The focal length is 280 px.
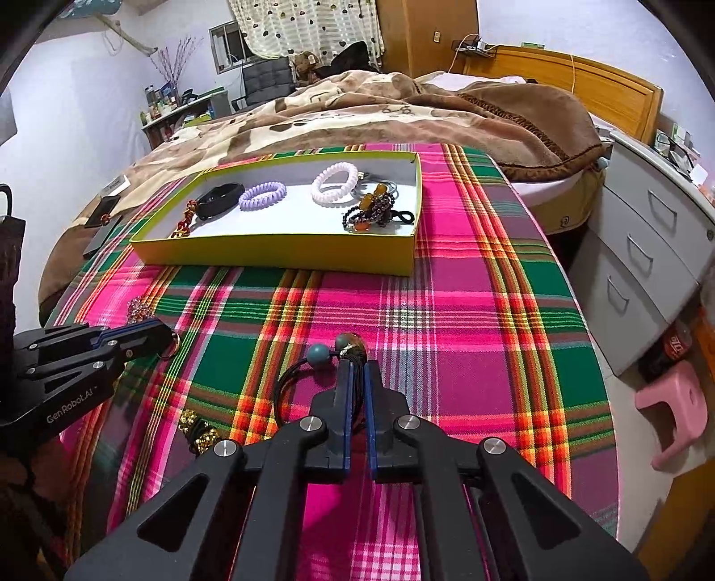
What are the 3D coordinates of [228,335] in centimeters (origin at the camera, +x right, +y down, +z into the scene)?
(-8.2, 2.3, 16.4)

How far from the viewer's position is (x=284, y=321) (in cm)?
16.7

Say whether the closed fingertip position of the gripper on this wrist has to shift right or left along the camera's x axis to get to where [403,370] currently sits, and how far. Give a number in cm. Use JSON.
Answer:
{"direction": "right", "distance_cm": 2.4}

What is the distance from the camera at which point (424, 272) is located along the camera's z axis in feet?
0.592

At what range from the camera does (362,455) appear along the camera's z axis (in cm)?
11.1

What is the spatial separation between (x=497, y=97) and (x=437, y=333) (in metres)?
0.915

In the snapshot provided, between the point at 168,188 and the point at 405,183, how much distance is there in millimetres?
434

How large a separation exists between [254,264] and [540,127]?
79.7 cm

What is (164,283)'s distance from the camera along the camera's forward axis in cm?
20.8

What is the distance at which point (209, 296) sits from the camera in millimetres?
189

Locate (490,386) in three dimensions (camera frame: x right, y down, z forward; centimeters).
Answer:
(7.0, 4.4, 12.4)

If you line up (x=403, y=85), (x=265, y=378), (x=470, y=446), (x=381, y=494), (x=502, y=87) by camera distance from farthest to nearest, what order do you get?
(x=403, y=85) > (x=502, y=87) > (x=265, y=378) > (x=381, y=494) > (x=470, y=446)

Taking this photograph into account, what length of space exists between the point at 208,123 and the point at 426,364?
1887 mm

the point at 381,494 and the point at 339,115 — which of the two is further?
the point at 339,115

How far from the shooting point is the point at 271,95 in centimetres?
181.6

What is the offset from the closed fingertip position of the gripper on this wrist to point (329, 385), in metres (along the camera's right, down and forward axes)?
(-0.015, 0.007, 0.007)

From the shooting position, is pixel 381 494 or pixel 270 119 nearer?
pixel 381 494

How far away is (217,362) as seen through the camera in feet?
0.495

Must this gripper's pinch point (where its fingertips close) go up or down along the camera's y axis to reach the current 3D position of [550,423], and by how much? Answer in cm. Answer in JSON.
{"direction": "down", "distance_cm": 2.7}

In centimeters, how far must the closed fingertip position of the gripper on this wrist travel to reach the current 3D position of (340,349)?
1.6

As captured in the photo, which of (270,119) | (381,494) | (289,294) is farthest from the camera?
(270,119)

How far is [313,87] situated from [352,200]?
1.341 metres

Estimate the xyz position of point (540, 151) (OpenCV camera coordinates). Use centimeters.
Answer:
(44.8, -36.1, 48.3)

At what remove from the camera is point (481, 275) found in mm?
173

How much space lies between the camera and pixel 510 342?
138 mm

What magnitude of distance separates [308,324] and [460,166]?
27.6cm
